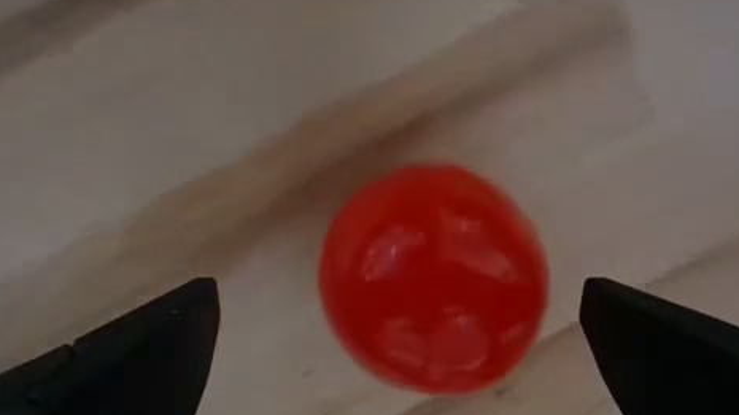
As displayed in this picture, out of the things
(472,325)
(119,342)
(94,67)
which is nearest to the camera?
(119,342)

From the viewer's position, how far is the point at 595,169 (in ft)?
0.489

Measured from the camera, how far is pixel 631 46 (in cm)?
14.3

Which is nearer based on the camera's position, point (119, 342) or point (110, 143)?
point (119, 342)

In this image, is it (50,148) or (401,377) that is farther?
(50,148)

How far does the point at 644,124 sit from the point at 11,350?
0.625 feet

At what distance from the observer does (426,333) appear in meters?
0.106

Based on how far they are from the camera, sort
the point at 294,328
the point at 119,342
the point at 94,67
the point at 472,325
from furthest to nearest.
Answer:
the point at 294,328 > the point at 94,67 > the point at 472,325 > the point at 119,342

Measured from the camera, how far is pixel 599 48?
142 mm

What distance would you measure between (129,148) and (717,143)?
165mm

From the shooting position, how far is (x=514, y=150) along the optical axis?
145 millimetres

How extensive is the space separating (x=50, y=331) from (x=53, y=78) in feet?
0.228

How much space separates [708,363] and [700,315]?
1.2 cm

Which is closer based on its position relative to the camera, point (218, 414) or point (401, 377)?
point (401, 377)

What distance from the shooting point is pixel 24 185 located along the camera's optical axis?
0.132 meters

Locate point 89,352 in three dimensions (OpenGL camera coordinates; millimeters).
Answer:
(-40, -21, -72)

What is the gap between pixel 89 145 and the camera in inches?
5.18

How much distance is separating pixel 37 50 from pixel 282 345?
10.1cm

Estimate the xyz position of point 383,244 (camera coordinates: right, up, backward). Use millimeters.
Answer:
(3, -8, -107)

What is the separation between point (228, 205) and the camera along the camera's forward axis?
0.139m

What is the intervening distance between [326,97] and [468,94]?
38mm

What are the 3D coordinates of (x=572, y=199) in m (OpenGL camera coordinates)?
(0.059, 0.002, -0.150)

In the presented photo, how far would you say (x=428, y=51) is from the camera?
0.448ft
